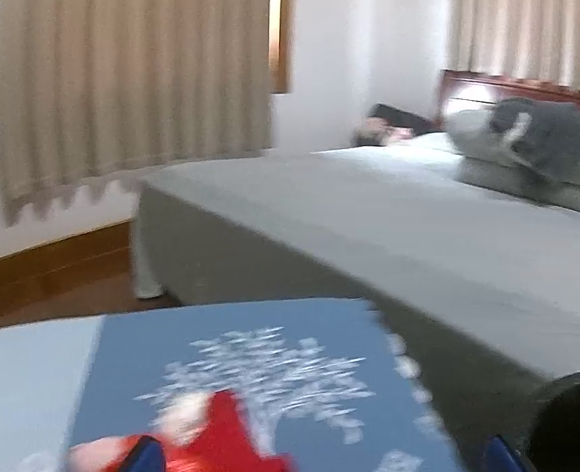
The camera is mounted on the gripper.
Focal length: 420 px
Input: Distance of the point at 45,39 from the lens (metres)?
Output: approximately 1.549 metres
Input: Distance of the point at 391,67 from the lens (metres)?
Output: approximately 3.025 metres
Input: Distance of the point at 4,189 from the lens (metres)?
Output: approximately 1.642 metres
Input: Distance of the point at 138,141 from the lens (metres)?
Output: approximately 2.005 metres
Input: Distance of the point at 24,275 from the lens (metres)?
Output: approximately 1.805 metres
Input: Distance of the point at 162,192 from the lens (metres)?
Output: approximately 1.478 metres
